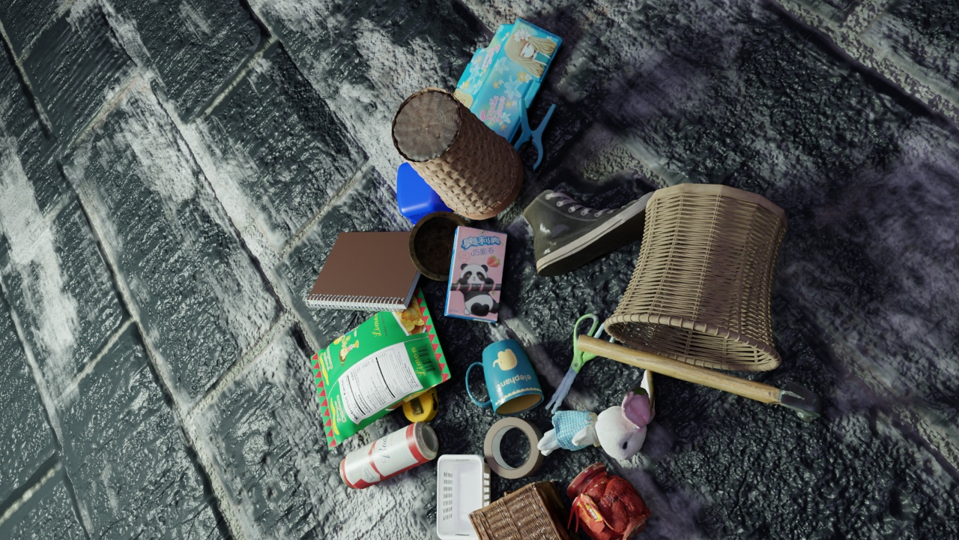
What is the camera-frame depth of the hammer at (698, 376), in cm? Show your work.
Edges: (578, 335), (819, 404)
Physical span across the line of sight ≈ 34.6 cm
Span in pixels = √((819 - 578)² + (404 - 335)²) = 251 px
Focal length ≈ 690 px
Distance = focal length × physical span / span in pixels = 690 × 34.6 / 251 = 95.1 cm
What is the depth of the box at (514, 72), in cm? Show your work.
Edges: (531, 23), (480, 120)
Physical span across the line of sight ≈ 19.8 cm
Span in pixels = √((531 - 480)² + (120 - 23)²) = 110 px
Distance = focal length × physical span / span in pixels = 690 × 19.8 / 110 = 124.2 cm
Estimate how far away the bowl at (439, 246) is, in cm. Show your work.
Edges: (450, 211), (427, 277)
Physical span across the line of sight ≈ 12.2 cm
Span in pixels = √((450 - 427)² + (277 - 211)²) = 70 px
Distance = focal length × physical span / span in pixels = 690 × 12.2 / 70 = 120.3 cm
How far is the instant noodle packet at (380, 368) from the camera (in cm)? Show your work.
Edges: (420, 289), (329, 447)
Physical span across the line of sight ≈ 31.5 cm
Span in pixels = √((420 - 329)² + (447 - 289)²) = 182 px
Distance = focal length × physical span / span in pixels = 690 × 31.5 / 182 = 119.4 cm
